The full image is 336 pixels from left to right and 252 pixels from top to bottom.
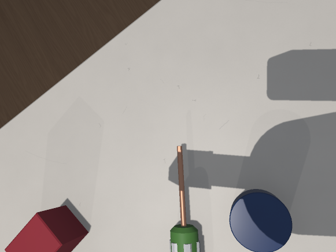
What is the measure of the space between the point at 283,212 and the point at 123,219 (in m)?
0.118

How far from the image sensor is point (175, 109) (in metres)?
0.239

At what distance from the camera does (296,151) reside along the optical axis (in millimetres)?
216

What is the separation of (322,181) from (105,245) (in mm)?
167

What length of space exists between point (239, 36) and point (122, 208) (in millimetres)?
162

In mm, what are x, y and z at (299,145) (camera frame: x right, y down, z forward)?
(91, 13, 216)

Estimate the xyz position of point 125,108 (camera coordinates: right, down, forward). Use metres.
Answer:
(-0.036, -0.015, 0.248)

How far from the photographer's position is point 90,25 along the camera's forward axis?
39.24 inches

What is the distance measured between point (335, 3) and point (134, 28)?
15.0 centimetres

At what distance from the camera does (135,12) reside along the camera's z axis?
96.4 cm

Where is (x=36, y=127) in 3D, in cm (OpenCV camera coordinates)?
(-11.9, 0.2, 26.6)

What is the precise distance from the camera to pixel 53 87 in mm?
267

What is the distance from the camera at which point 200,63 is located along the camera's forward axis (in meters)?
0.238

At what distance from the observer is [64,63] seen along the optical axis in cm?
100.4

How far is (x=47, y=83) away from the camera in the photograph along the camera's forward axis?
101.0cm

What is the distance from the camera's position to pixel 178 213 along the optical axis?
0.752 feet
